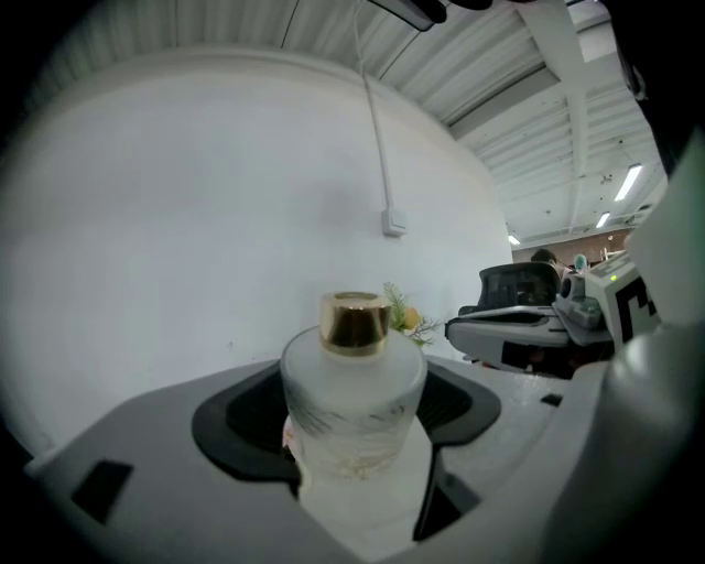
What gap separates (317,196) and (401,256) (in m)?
0.36

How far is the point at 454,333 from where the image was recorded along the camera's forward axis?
0.420 feet

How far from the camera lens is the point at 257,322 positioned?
14.47 inches

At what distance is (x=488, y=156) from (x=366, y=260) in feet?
7.90

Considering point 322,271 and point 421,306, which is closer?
point 322,271

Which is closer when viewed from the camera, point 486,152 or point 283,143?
point 283,143

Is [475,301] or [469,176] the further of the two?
[469,176]

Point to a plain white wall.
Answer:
(198, 219)

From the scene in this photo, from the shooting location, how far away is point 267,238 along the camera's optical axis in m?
0.40

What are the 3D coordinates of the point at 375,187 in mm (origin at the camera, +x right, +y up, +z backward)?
(84, 354, -579)

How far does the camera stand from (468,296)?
2.780ft

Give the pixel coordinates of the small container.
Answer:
(356, 386)

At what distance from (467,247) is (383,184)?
680 millimetres

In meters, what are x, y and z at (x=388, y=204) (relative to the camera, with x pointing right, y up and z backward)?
(0.136, 0.296, -0.600)

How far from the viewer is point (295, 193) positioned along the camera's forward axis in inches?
17.25

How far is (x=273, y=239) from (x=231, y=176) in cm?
22.6

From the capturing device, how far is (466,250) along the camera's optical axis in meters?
0.88

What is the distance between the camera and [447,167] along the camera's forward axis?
0.93 m

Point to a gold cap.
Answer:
[356,323]

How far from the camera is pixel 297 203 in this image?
44.0cm
